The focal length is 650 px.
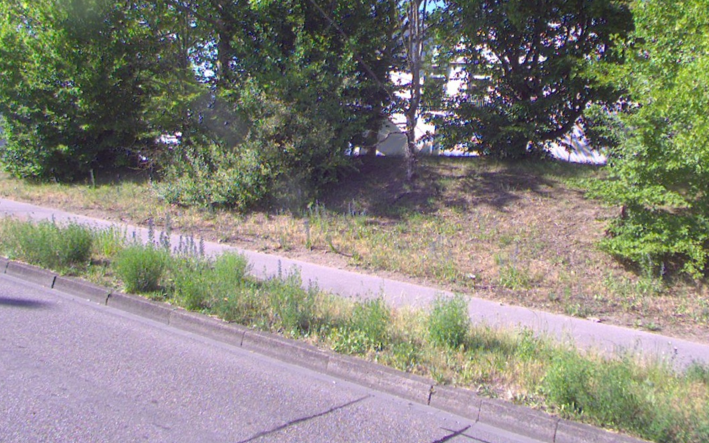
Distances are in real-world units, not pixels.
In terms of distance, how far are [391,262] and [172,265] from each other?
371 cm

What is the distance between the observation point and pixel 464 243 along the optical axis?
11.6 meters

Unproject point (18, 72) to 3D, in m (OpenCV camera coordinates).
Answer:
(-8.76, -3.75, 17.13)

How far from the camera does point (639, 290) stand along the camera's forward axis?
9.39 m

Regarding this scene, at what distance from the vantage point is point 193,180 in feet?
48.4

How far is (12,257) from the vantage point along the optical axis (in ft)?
28.4

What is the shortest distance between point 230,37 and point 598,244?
11.0 meters

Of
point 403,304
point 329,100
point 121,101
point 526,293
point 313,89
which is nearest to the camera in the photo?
point 403,304

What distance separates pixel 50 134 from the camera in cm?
1699

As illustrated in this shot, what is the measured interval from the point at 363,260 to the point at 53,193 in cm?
949

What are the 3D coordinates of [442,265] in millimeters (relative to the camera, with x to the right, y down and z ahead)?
(1371, 653, 10124)

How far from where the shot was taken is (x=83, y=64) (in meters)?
16.2

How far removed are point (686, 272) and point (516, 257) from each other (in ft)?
8.06

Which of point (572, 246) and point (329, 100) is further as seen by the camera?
point (329, 100)

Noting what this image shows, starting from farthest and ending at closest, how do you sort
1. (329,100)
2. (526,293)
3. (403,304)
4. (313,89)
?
(329,100) > (313,89) > (526,293) > (403,304)

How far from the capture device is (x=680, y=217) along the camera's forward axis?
33.5ft

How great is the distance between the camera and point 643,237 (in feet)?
33.4

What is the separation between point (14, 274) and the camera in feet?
27.4

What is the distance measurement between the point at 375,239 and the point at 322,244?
0.97 m

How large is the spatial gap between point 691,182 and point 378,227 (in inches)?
216

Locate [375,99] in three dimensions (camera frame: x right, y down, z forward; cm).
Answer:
(54, -304, 1684)

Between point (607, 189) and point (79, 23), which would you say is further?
point (79, 23)

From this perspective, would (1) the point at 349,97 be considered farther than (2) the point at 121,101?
No
